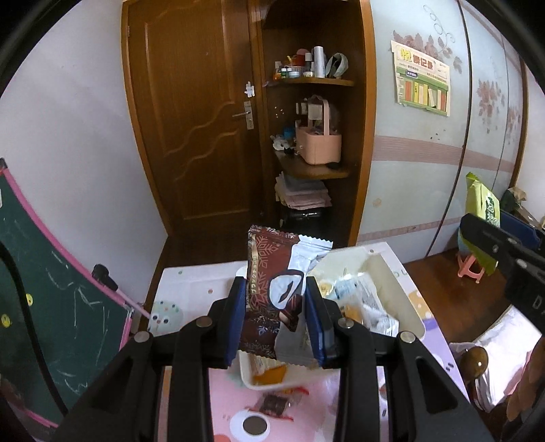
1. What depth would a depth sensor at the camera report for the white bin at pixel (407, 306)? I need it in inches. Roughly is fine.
Approx. 12 inches
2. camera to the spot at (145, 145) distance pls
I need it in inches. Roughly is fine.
Approx. 47 inches
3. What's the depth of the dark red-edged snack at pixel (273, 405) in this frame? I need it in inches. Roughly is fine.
Approx. 10 inches
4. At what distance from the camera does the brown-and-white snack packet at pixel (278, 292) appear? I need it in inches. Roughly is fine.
Approx. 4 inches
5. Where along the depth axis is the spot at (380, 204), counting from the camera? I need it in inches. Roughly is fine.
Approx. 37 inches
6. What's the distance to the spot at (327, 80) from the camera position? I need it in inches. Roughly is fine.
Approx. 25 inches
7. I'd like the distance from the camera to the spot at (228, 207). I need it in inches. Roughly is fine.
Approx. 62 inches
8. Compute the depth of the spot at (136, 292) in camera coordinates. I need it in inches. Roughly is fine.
Approx. 41 inches
